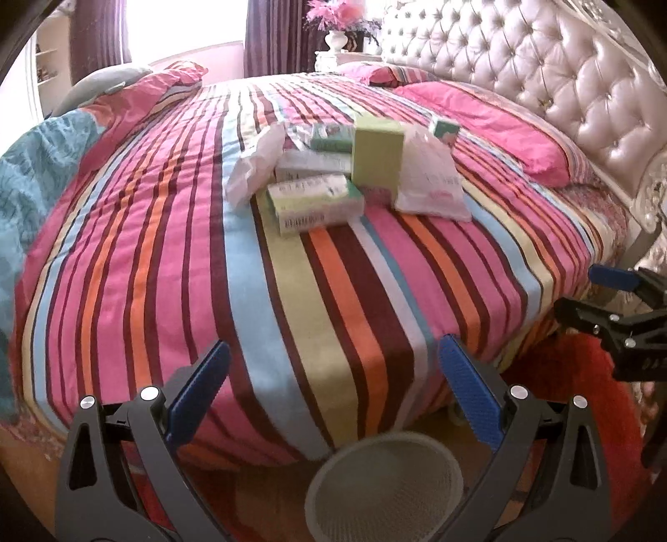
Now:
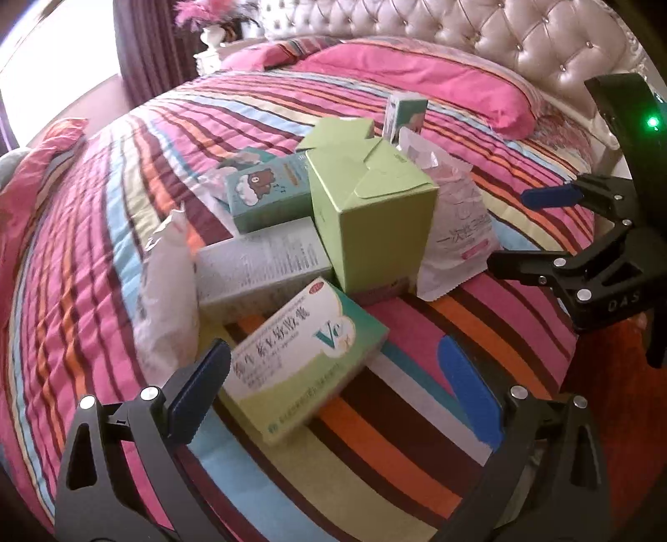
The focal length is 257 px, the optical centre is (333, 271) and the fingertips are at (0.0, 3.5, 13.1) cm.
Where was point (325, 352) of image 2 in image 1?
[327, 194]
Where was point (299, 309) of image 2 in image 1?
[324, 178]
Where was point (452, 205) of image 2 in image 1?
[424, 158]
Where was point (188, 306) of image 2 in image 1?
[268, 168]
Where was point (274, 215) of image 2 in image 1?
[332, 147]
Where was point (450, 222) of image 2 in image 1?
[422, 168]
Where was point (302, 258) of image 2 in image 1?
[337, 165]
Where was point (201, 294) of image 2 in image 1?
[278, 164]
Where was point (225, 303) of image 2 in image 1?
[289, 171]
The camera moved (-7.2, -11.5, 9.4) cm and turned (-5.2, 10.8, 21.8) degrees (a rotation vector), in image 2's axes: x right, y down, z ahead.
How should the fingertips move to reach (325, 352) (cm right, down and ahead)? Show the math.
Match in image 1: (327, 194)
Lens distortion: small
With the camera's turn undone = (327, 194) rotated by (5.2, -10.8, -21.8) degrees = (243, 183)
Disparity in y = 183 - 352 = -169 px
Pixels from centre = 183 - 271 = -88 px
Depth = (focal length × move down - pixels from centre × move ahead) / disparity = (257 × (-11.5) - (-88) × 9.4) / (-169) = (-2955.5 - (-827.2)) / (-169) = -2128.3 / (-169) = 12.6 cm
Right of the camera = (x - centre x) × depth / focal length = (325 - 333) × 12.6 / 257 = -0.4 cm
Down from the camera = (y - centre y) × depth / focal length = (352 - 271) × 12.6 / 257 = 4.0 cm
From the fingertips = (right, down, depth) - fingertips = (-0.4, 4.0, 12.6) - (0.0, 3.5, 13.1) = (-0.4, 0.5, -0.5) cm
Between the fingers? yes
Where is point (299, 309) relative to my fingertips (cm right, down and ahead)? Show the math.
Match in image 1: (324, 178)
Lens distortion: small
With the camera's turn undone = (324, 178) rotated by (5.2, -10.8, -21.8) degrees = (233, 167)
Disparity in y = 167 - 309 = -142 px
Pixels from centre = 167 - 271 = -104 px
Depth = (focal length × move down - pixels from centre × move ahead) / disparity = (257 × (-11.5) - (-104) × 9.4) / (-142) = (-2955.5 - (-977.6)) / (-142) = -1977.9 / (-142) = 13.9 cm
Right of the camera = (x - centre x) × depth / focal length = (299 - 333) × 13.9 / 257 = -1.8 cm
Down from the camera = (y - centre y) × depth / focal length = (309 - 271) × 13.9 / 257 = 2.1 cm
From the fingertips = (right, down, depth) - fingertips = (-1.8, 2.1, 13.9) - (0.0, 3.5, 13.1) = (-1.8, -1.4, 0.8) cm
Between the fingers? maybe
